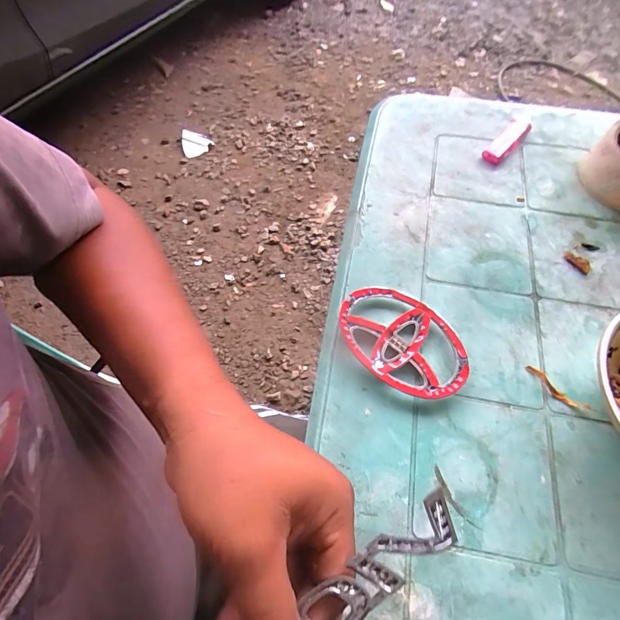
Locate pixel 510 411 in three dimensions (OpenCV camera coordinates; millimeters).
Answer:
(162, 82, 299)

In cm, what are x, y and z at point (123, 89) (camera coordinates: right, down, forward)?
(-77.8, -92.0, 154.2)

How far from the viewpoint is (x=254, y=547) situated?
166 millimetres

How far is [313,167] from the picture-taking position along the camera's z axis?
138.6cm

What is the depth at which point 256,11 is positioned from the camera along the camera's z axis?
2.245 meters

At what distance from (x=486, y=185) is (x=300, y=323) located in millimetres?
743

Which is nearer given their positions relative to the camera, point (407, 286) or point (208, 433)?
point (208, 433)

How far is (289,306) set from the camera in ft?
3.686

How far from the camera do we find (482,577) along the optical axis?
0.817ft

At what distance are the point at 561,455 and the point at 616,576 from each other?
0.078 meters

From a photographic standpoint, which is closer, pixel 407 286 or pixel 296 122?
pixel 407 286

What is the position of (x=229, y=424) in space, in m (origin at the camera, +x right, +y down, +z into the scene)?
(-0.043, 0.061, 0.196)

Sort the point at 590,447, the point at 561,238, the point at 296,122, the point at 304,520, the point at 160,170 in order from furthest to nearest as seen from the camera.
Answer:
the point at 296,122 → the point at 160,170 → the point at 561,238 → the point at 590,447 → the point at 304,520

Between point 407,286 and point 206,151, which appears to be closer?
point 407,286

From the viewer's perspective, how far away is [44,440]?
235 millimetres

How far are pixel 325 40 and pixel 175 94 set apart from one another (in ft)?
3.167

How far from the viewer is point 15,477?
19.1 cm

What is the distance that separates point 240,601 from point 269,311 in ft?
3.185

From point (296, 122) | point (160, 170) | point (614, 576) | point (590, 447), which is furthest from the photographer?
point (296, 122)

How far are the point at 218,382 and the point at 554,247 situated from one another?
0.351 m

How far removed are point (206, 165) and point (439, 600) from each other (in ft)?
4.712

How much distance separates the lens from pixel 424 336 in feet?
1.049

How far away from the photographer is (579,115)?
456 millimetres
